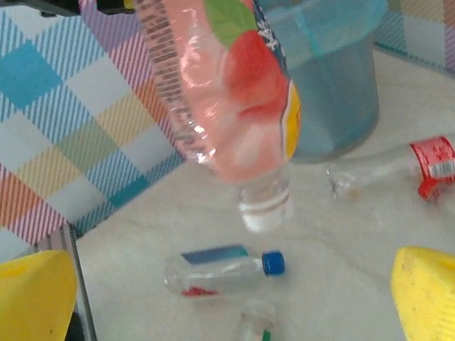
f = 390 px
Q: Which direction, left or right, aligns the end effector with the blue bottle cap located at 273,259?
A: right
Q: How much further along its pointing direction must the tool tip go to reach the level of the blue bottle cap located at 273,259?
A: 12.0 in
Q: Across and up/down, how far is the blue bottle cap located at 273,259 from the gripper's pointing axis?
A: 2.3 in to the right / 12.1 in down
